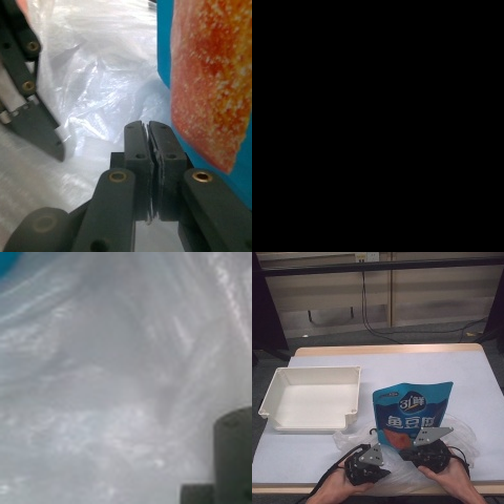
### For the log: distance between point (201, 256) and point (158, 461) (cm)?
Around 4.8 centimetres, point to point.

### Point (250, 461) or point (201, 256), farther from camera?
Point (201, 256), by depth.

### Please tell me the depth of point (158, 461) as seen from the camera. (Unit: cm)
About 10.1 centimetres from the camera.

